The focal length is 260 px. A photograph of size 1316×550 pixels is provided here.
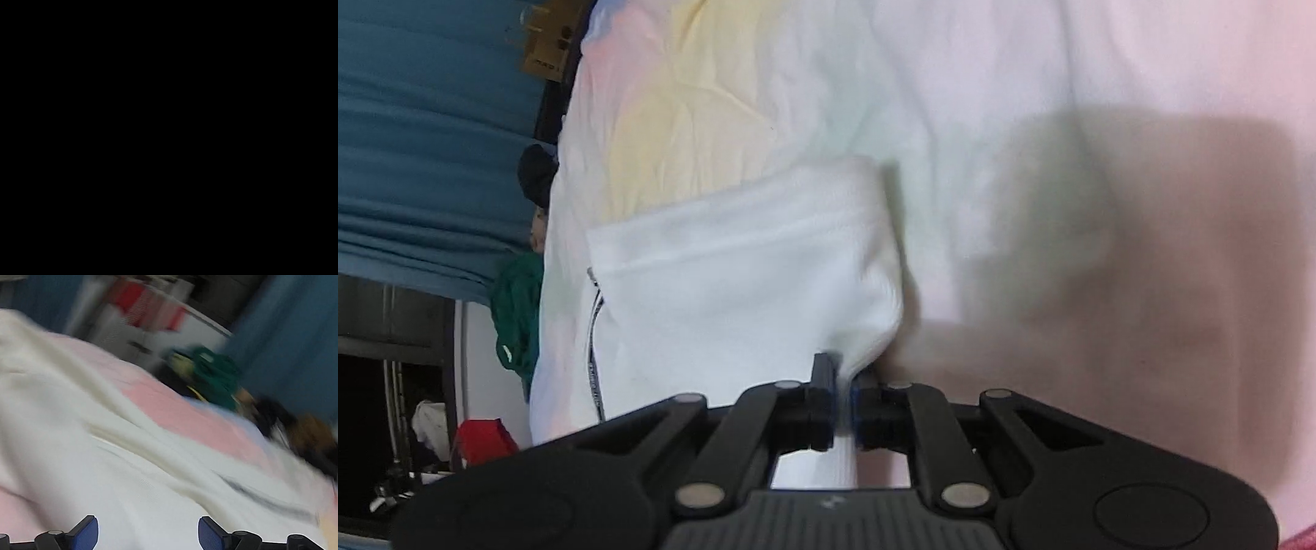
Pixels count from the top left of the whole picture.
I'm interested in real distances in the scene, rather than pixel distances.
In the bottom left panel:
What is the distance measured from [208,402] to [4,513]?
138.5 cm

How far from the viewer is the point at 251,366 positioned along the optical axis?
1.921 metres

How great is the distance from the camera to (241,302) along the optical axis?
190.8 centimetres

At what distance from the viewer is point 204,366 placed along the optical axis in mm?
1545

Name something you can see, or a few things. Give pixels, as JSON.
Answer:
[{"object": "white garment", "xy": [51, 413]}]

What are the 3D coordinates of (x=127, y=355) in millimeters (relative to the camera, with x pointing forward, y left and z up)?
(1655, 270, 384)

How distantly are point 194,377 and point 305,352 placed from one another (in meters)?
1.064

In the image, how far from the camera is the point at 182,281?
1.194 metres

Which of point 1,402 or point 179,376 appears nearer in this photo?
point 1,402

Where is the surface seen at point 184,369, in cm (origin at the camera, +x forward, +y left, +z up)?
(164.0, -9.9, 27.8)

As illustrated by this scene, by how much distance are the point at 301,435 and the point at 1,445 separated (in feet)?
7.269

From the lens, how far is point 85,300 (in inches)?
68.97

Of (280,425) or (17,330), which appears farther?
(280,425)

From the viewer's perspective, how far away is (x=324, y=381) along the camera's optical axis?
6.440 ft

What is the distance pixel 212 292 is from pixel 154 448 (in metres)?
1.882

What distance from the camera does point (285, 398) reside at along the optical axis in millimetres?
2051

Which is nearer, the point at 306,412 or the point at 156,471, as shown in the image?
the point at 156,471

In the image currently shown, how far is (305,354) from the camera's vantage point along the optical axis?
1871mm
